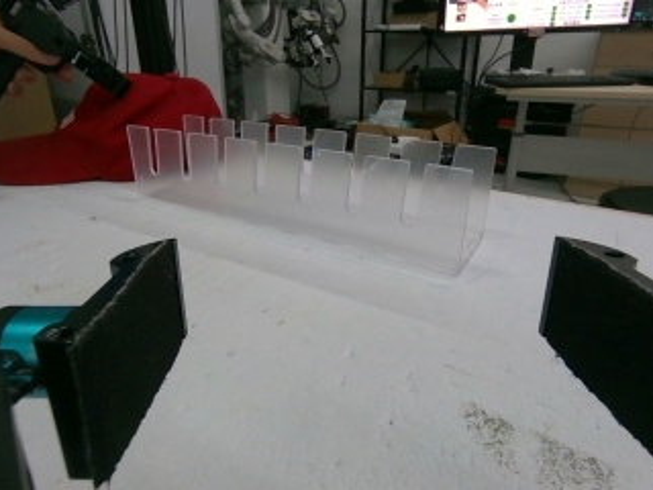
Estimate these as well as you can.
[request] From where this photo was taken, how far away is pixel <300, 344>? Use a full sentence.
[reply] Along the camera's viewing axis, pixel <300, 344> is 21.2 cm out.
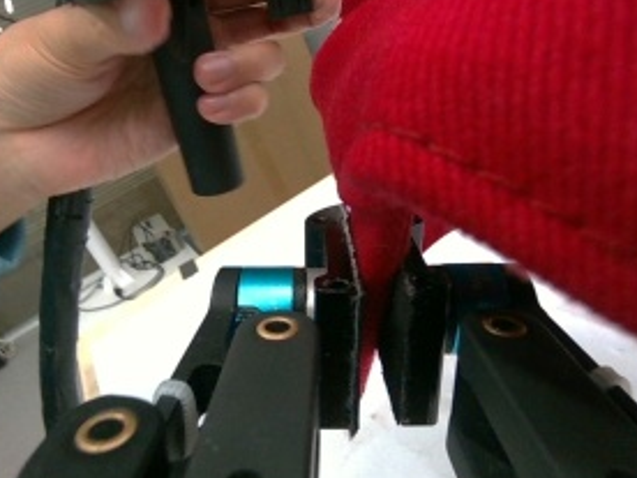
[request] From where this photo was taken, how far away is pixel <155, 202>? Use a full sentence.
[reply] Along the camera's viewing axis, pixel <155, 202> is 232.3 cm out.
